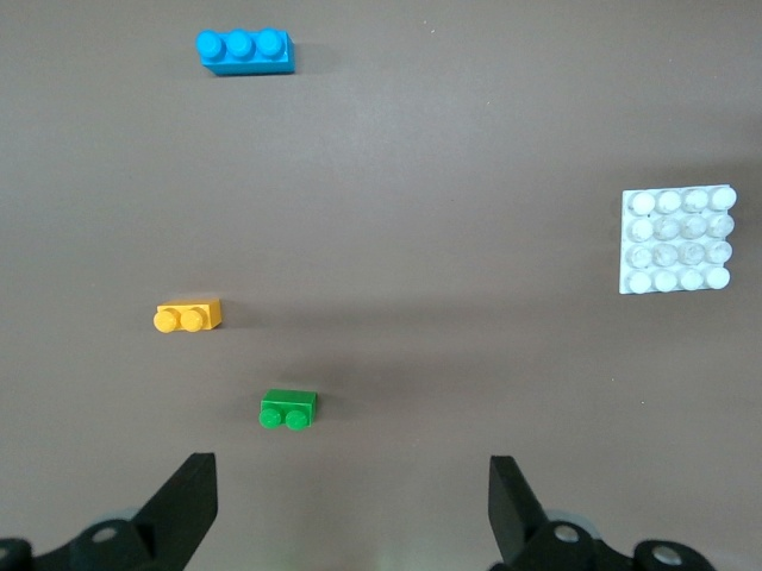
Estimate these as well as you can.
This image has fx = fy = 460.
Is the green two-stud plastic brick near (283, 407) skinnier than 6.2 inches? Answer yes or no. yes
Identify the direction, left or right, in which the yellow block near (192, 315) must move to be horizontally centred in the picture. right
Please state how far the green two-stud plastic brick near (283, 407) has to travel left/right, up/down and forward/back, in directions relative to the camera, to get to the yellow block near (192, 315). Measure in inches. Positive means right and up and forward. (-3.9, 4.5, -1.2)
